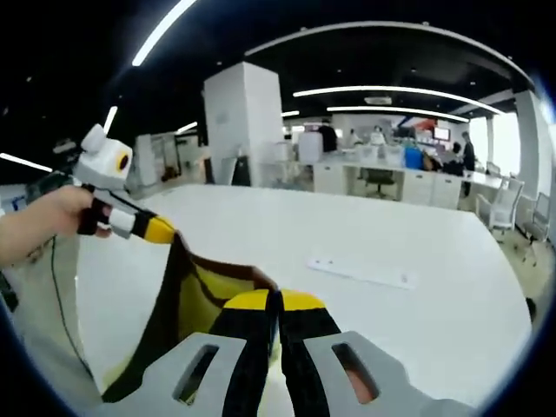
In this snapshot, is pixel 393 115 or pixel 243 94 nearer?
pixel 243 94

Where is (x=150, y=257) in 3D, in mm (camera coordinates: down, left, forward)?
(168, 431, 521)

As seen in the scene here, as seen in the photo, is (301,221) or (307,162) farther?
(307,162)

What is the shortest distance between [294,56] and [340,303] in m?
3.59

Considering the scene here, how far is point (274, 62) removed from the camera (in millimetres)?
2604

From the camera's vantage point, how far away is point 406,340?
193 mm

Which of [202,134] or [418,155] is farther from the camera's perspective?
[202,134]

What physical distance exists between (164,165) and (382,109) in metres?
8.76

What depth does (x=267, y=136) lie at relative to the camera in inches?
118.66

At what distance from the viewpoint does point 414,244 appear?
17.64 inches

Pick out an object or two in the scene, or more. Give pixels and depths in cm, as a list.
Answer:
- white square column (244, 122): 265.7 cm

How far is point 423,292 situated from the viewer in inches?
10.94

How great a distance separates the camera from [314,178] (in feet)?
7.70

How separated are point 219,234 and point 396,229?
25.50 inches

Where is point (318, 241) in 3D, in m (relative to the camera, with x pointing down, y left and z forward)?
(0.099, -0.135, 0.558)

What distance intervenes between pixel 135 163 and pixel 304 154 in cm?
610.8

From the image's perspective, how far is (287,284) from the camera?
39.4 cm

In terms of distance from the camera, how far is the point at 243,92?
2.48 metres
